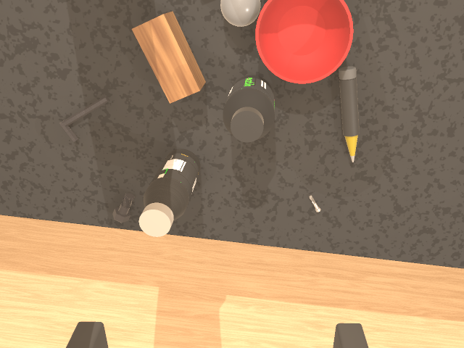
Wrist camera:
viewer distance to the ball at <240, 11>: 39.5 centimetres.
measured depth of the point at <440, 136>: 46.8 centimetres.
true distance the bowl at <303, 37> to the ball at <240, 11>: 7.9 centimetres.
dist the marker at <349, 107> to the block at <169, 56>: 19.7 centimetres.
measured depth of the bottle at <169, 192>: 41.1 centimetres.
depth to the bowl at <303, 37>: 43.3 centimetres.
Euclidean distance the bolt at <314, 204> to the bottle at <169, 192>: 19.6 centimetres.
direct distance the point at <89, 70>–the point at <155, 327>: 53.8 centimetres.
